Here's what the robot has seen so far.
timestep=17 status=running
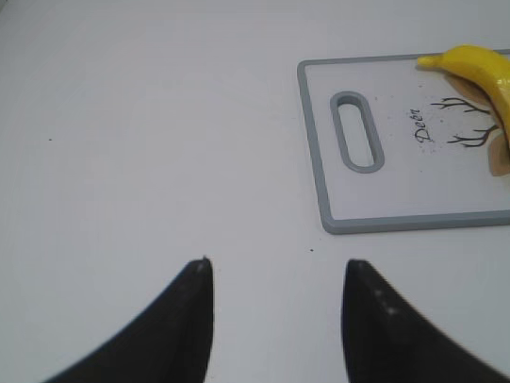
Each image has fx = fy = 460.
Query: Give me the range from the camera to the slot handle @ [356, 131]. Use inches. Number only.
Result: 18.0
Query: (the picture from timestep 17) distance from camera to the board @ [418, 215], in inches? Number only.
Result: 15.5
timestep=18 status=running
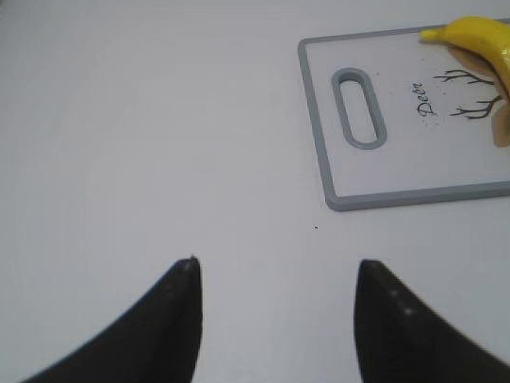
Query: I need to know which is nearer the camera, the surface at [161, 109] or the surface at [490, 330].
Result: surface at [490, 330]
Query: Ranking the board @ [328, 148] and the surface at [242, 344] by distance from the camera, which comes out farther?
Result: board @ [328, 148]
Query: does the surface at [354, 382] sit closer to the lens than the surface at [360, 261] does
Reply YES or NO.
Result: YES
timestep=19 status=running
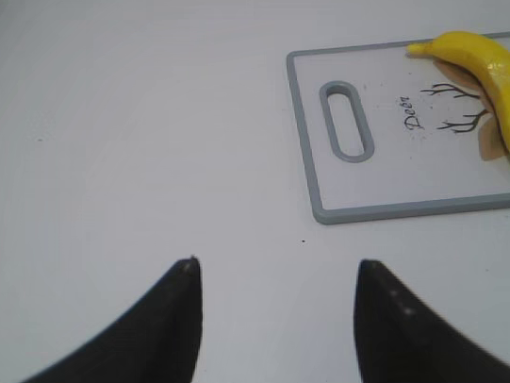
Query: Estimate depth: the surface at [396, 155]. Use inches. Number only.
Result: 16.6
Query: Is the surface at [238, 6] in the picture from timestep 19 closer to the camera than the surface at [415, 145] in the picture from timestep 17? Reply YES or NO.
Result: NO
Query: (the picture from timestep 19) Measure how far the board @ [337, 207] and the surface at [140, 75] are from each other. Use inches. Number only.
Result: 10.9
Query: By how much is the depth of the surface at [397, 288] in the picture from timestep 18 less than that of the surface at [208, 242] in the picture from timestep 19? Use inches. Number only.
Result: 11.3
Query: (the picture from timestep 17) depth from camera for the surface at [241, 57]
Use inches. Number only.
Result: 21.3
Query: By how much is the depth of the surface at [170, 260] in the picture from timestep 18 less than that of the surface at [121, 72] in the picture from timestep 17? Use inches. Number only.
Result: 6.0
